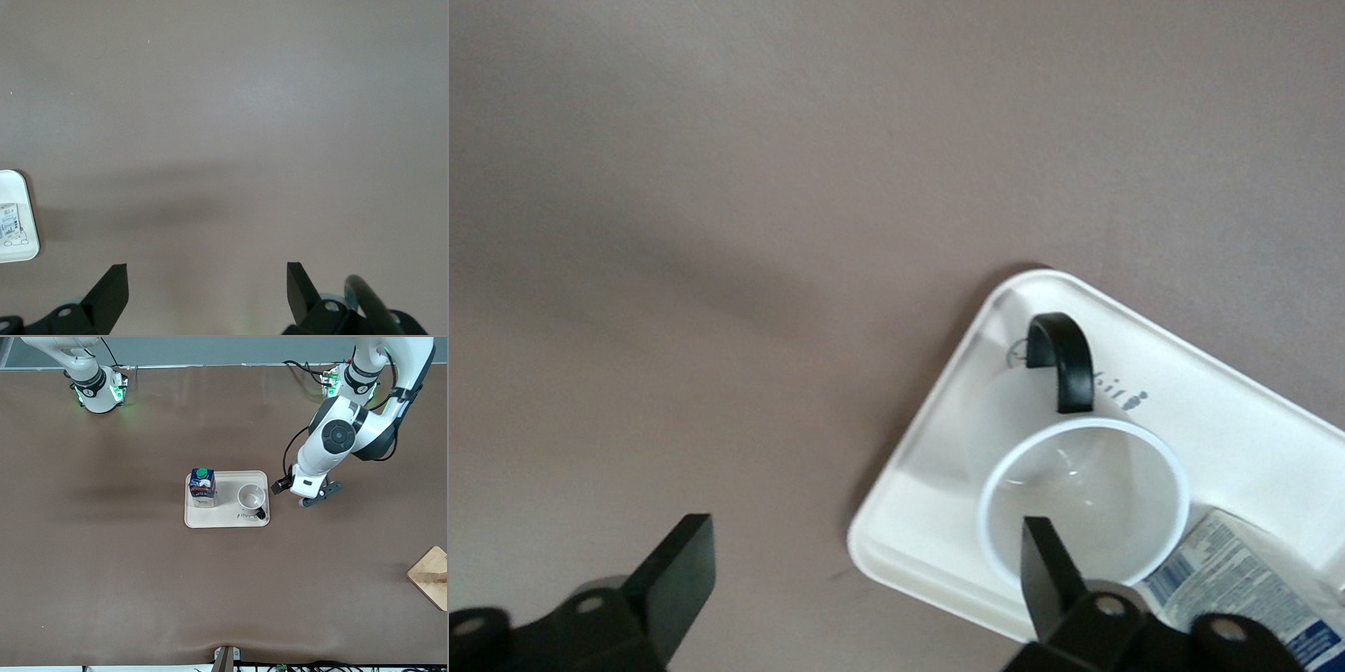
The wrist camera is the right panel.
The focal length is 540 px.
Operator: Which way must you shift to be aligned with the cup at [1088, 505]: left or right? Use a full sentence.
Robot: The lateral correction needed for the cup at [1088, 505] is to the right.
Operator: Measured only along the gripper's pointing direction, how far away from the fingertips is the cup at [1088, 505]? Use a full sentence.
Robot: The axial distance from the jaws to the cup at [1088, 505] is 4.9 inches.
